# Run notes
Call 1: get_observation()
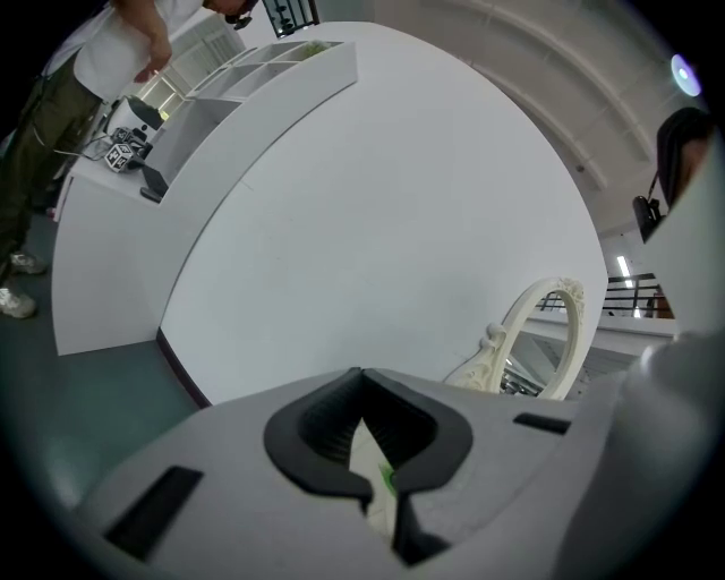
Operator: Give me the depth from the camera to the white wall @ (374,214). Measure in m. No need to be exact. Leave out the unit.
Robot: 0.55
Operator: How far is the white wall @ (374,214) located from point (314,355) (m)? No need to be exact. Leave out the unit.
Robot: 0.52
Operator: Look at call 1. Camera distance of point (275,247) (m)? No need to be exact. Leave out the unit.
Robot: 0.56
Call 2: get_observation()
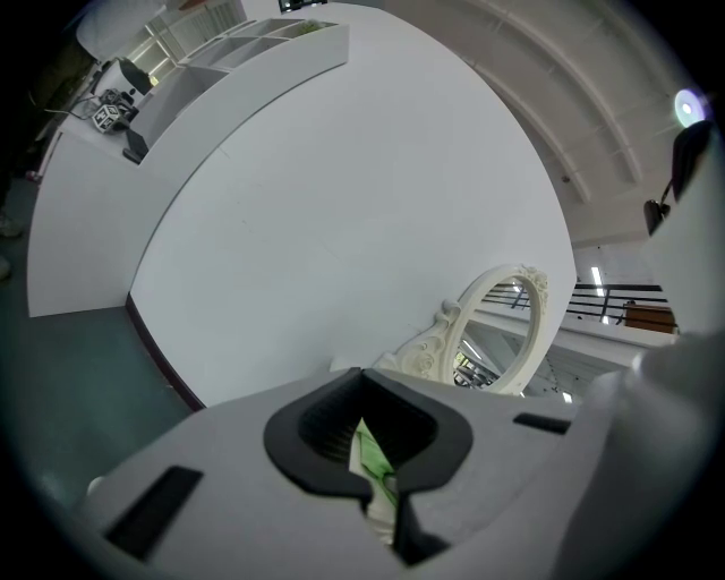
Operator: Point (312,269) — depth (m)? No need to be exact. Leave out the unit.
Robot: 0.55
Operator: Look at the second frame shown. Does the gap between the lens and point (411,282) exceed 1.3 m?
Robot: nope
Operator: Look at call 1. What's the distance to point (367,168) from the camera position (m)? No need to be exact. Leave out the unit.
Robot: 0.56
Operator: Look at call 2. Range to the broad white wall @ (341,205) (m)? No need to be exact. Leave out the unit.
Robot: 0.55
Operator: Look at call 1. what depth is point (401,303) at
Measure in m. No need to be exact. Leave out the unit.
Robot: 0.54
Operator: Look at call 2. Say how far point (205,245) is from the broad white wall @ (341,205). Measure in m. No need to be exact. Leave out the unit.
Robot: 0.55
